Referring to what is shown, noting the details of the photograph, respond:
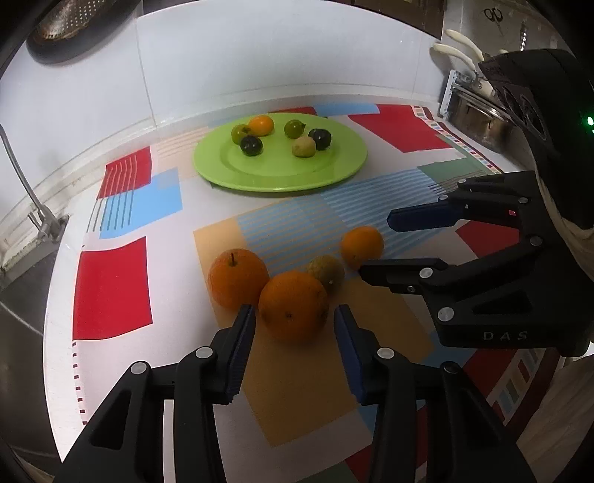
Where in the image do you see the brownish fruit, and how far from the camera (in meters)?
(326, 273), 0.143 meters

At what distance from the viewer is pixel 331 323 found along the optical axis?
14.5cm

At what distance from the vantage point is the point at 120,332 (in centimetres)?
13.0

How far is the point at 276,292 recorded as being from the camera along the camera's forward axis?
0.121 m

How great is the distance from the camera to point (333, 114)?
0.366 metres

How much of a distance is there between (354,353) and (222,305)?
3.56 inches

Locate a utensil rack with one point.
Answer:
[479, 111]

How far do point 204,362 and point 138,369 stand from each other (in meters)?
0.026

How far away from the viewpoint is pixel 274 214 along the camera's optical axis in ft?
0.678

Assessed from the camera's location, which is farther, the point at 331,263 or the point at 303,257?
the point at 303,257

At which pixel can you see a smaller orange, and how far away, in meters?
(362, 242), 0.155 meters

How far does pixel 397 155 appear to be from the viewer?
291 millimetres

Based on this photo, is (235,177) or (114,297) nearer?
(114,297)

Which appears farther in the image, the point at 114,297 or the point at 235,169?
the point at 235,169

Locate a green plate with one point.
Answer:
[334,171]

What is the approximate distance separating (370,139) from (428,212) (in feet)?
0.784

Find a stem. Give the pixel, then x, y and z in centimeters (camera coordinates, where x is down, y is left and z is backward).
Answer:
(233, 260), at (0.5, 3.6, -13.3)

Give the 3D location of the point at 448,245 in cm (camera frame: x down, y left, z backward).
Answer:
(-0.7, -15.2, -18.8)

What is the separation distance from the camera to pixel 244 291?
5.16 inches

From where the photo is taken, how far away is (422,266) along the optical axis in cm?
10.3

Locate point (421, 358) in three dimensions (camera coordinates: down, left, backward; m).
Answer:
(0.073, -0.087, -0.126)

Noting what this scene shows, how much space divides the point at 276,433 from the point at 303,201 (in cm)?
19.4
